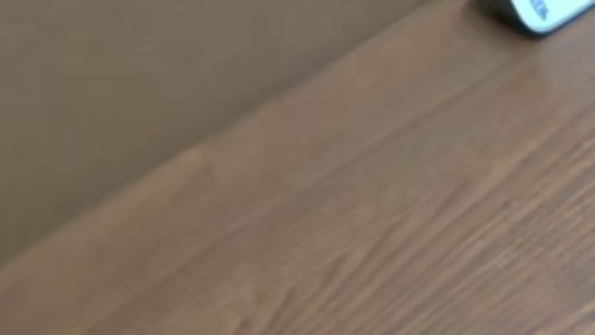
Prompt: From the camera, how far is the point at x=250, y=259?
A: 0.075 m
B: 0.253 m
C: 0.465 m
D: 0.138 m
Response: C: 0.465 m

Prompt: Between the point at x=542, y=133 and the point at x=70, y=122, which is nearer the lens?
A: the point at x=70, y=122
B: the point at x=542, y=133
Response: B: the point at x=542, y=133

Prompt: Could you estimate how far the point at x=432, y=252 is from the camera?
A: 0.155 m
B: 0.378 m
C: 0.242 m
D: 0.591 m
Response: B: 0.378 m

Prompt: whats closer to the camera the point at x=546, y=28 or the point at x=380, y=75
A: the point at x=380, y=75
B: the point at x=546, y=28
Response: B: the point at x=546, y=28

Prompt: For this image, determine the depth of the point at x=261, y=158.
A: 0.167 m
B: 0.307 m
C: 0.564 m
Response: C: 0.564 m

